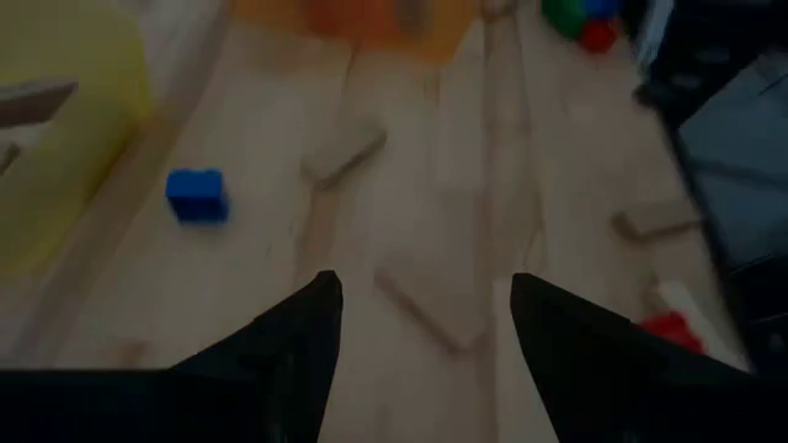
Suppose the wooden block at column 425, row 308 stays put and the blue brick at column 197, row 195 gets nudged toward it. Seen from the camera, does the blue brick at column 197, row 195 slide right or left?
A: right
B: left
Answer: A
Would moving the gripper right in the camera's view bring it closer to the blue brick at column 197, row 195?
A: no
B: yes
Answer: A
